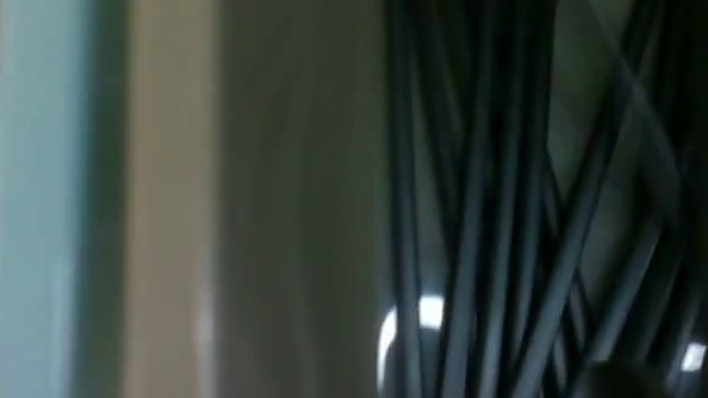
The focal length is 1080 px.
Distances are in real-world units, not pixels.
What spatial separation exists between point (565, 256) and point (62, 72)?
0.115m

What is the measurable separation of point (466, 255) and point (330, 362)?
0.041 meters

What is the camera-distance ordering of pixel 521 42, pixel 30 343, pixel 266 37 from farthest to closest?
1. pixel 521 42
2. pixel 266 37
3. pixel 30 343

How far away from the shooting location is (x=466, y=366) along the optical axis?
0.238 m

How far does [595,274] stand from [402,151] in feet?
0.175

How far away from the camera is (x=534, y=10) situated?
0.843ft

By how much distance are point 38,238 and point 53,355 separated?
0.019 metres

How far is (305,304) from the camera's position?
21.5 centimetres

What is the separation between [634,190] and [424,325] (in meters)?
0.058

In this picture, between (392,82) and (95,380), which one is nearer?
(95,380)

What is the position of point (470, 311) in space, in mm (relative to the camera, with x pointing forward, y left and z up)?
(239, -26, -25)

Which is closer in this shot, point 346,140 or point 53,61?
point 53,61

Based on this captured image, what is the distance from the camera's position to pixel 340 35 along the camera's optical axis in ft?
0.824

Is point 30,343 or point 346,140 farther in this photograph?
point 346,140

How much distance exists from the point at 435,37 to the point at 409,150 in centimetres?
2.9

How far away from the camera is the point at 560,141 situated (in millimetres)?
256

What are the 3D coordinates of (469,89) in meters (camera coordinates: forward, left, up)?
(0.254, -0.027, 0.026)

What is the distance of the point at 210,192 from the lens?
0.600ft

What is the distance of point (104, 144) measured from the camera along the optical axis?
0.607ft

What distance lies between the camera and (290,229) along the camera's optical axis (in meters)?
0.212

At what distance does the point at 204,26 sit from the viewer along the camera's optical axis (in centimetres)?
18.9

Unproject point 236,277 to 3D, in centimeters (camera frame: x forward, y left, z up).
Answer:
(18.7, 2.0, -1.3)

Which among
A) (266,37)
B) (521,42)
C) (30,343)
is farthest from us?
(521,42)
